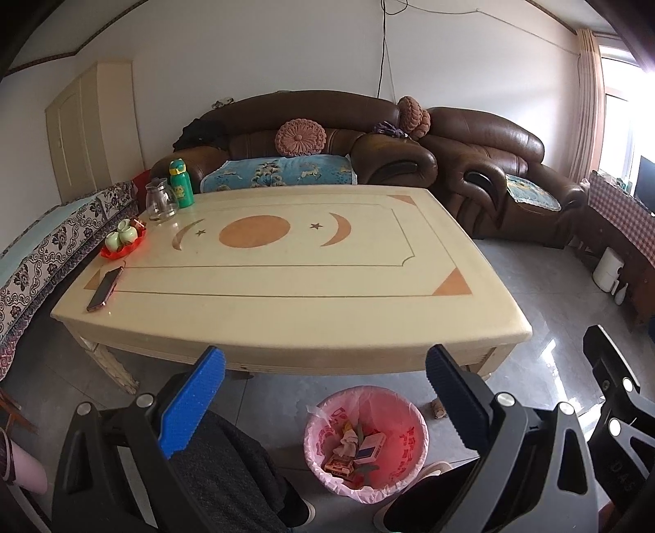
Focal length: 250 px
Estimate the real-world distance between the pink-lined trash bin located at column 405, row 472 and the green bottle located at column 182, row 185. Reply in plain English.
Around 114.4 cm.
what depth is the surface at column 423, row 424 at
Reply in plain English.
About 43.5 cm from the camera.
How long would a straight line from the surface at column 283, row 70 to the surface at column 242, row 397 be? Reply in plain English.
About 226.8 cm apart.
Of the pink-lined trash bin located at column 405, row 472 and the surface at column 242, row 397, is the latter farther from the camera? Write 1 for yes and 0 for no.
1
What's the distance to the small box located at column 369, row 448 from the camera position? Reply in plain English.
Somewhere near 49.6 cm.
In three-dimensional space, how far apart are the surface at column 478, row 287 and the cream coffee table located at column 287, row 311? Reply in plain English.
41.3 cm
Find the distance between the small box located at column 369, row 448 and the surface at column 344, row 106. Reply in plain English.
I'd say 197.8 cm.
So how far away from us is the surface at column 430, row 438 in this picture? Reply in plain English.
Roughly 61.7 cm.
